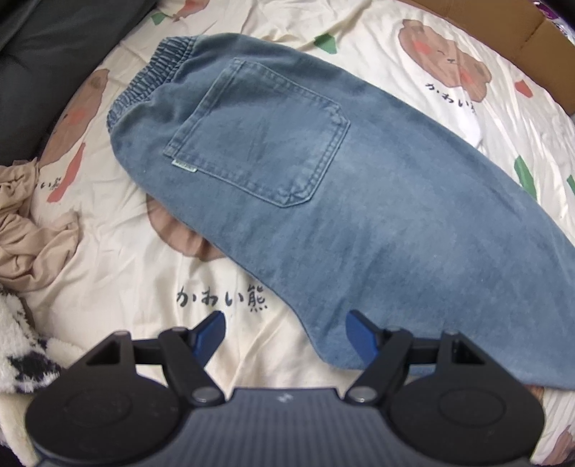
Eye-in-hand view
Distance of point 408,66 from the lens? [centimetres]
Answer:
Approx. 29.7 centimetres.
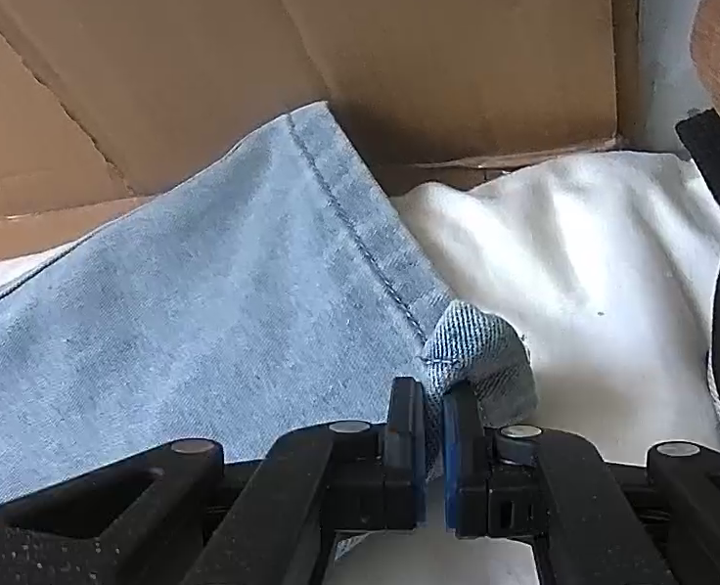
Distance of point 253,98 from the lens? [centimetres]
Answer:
Approx. 26.9 centimetres.
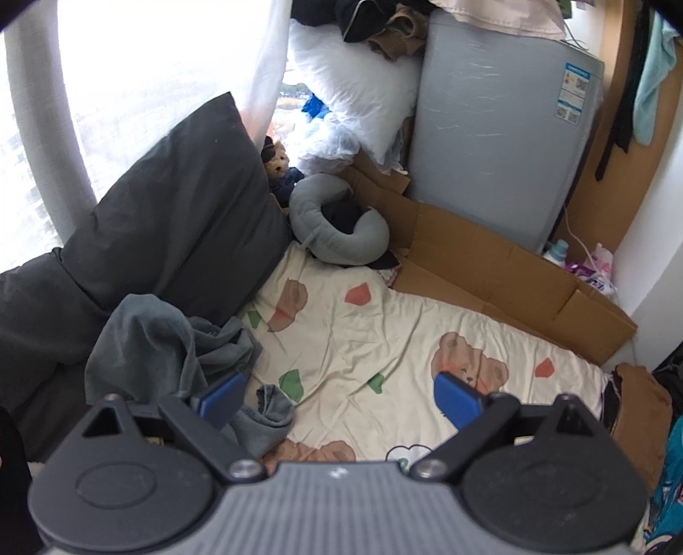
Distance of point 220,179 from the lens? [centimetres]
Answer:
Approx. 59.2 centimetres.
